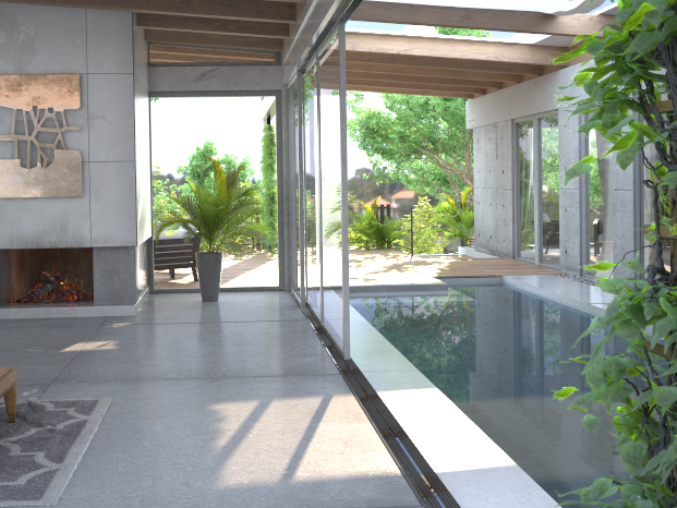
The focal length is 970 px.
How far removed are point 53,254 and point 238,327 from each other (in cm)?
399

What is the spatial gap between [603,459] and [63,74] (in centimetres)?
734

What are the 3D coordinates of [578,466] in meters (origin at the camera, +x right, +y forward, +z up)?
(1.25, 5.21, -1.11)

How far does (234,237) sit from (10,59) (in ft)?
12.7

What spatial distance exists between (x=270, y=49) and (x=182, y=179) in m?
2.09

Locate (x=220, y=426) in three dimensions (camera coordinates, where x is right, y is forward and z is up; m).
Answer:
(-0.70, 5.80, -1.03)

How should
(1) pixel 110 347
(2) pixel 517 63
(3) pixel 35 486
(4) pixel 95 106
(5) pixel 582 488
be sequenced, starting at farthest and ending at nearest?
(2) pixel 517 63
(4) pixel 95 106
(1) pixel 110 347
(3) pixel 35 486
(5) pixel 582 488

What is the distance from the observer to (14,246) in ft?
34.3

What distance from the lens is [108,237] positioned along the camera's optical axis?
10564 mm

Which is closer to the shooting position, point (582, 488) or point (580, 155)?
point (582, 488)

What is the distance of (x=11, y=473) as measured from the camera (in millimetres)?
4833

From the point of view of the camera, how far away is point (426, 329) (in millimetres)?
9869

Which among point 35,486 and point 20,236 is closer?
point 35,486

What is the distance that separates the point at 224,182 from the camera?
11.8 metres

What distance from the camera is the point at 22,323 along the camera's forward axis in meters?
10.2

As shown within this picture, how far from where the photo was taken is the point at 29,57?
33.8 feet

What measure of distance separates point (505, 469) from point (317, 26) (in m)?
4.42

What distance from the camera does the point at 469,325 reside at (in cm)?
1014

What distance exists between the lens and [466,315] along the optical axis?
10.9 m

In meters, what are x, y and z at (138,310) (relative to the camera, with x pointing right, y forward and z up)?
(-2.31, 11.10, -0.65)

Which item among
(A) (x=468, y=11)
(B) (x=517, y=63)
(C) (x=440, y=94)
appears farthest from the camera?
(C) (x=440, y=94)

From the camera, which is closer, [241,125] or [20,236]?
[20,236]

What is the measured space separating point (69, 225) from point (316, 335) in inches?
126
